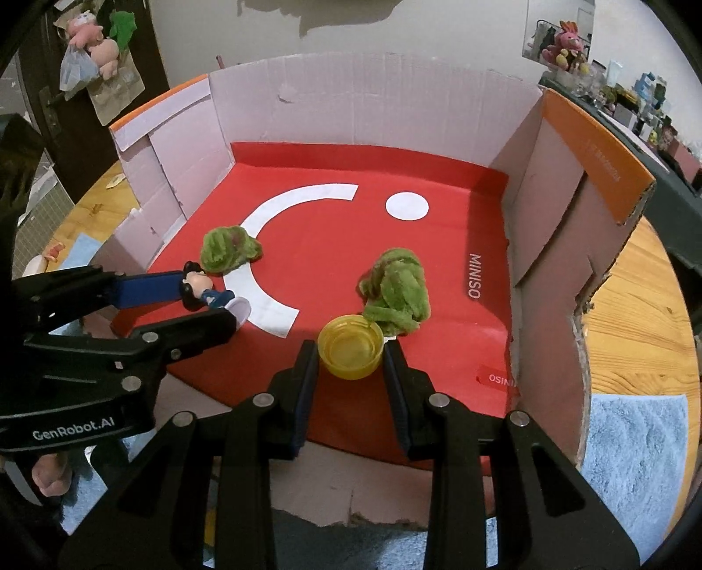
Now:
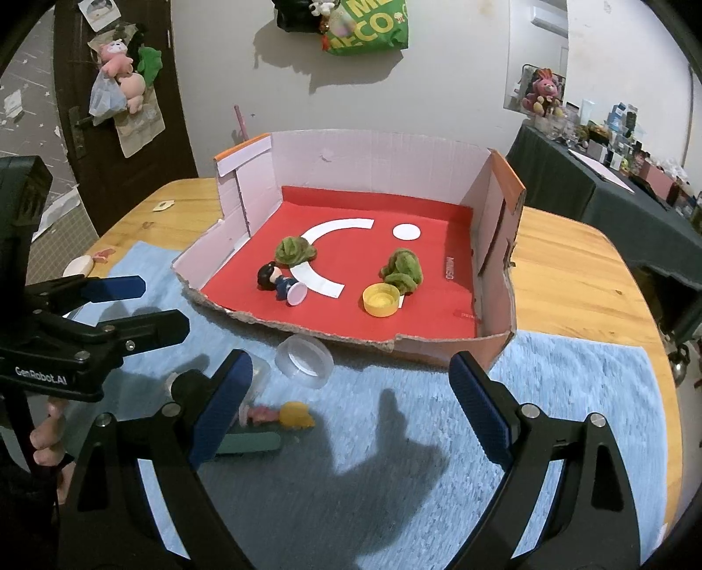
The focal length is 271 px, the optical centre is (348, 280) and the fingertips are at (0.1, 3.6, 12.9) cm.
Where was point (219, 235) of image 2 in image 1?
[138, 228]
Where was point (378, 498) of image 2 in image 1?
out of view
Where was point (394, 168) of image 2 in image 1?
[389, 106]
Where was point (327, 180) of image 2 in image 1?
[292, 129]
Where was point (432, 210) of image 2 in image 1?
[447, 172]
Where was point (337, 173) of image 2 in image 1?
[306, 118]
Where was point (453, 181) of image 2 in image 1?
[481, 129]
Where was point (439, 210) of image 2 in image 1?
[458, 173]
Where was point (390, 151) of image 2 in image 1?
[382, 81]
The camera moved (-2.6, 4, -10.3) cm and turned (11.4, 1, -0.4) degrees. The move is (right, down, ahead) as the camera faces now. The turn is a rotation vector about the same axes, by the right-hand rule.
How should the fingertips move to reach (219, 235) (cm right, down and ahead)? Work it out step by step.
Match in image 1: (138, 228)
Lens distortion: too large to triangulate
Estimated depth ≈ 26.1 cm
Right of the camera ≈ -13.7 cm
Down from the camera ≈ -4.8 cm
From the fingertips = (right, down, depth) − fingertips = (-13.7, -4.8, 26.1) − (0.1, 3.6, 12.9) = (-13.8, -8.4, 13.2) cm
Between the fingers? no
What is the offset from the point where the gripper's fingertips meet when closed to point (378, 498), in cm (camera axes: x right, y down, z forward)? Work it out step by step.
Match in image 1: out of view, so can't triangulate
Estimated depth ≈ 11.9 cm
Right of the camera ≈ 1.8 cm
Down from the camera ≈ 12.7 cm
From the fingertips = (right, down, depth) − fingertips = (1.8, 12.7, 11.9) − (0.1, 3.6, 12.9) = (1.7, 9.1, -1.0) cm
Between the fingers? no
